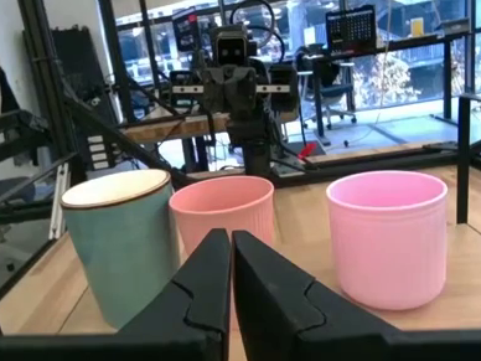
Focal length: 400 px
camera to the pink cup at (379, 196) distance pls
346 mm
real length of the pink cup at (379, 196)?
112 mm
